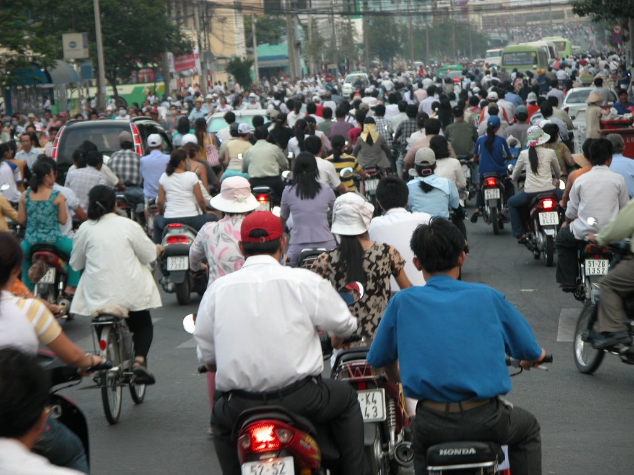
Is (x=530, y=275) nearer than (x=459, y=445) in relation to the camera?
No

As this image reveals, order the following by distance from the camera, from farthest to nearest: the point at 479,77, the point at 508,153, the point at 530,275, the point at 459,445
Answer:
the point at 479,77 > the point at 508,153 > the point at 530,275 > the point at 459,445

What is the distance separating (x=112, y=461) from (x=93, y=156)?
22.9 ft

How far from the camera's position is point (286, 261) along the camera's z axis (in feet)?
34.3

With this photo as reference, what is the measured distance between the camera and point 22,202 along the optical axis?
426 inches

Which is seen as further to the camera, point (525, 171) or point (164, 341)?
point (525, 171)

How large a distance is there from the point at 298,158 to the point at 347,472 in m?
5.29

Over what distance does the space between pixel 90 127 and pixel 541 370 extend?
34.1 ft

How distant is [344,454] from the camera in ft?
15.6

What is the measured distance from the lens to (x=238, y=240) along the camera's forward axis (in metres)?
7.74

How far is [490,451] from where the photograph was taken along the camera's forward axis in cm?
417

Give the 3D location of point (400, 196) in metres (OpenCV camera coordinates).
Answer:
(0.58, -0.29, 7.47)

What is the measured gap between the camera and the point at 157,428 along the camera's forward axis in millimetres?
7539

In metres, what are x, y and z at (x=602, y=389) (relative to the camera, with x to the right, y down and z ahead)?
(2.09, 1.12, 7.89)

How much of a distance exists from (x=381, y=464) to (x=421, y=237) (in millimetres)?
1380

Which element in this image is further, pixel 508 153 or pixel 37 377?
pixel 508 153

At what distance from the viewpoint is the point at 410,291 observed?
14.6ft

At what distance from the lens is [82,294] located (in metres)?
7.81

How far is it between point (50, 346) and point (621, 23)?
102 feet

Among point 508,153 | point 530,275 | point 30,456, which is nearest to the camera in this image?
point 30,456

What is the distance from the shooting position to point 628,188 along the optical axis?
1079 centimetres

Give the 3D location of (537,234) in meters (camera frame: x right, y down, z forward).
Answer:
(2.72, -0.04, 13.34)

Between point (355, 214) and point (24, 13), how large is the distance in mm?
36893
